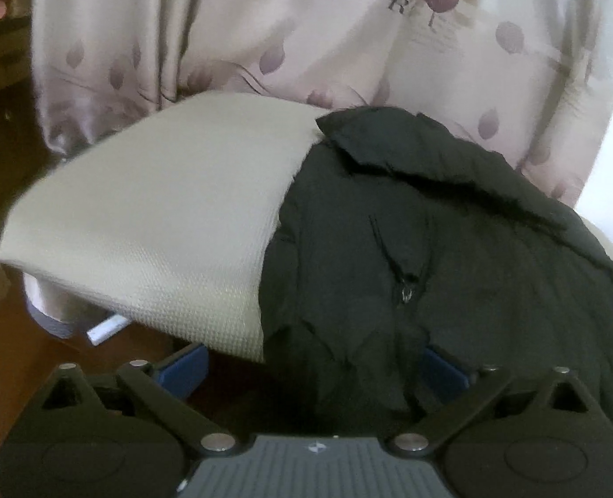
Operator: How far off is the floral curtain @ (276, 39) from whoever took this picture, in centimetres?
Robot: ~58.6 centimetres
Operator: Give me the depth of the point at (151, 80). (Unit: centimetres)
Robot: ~57.1 centimetres
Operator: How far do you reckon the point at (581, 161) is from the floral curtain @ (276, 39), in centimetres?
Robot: ~81.7 centimetres
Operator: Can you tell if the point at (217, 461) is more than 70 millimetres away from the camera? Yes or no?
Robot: No
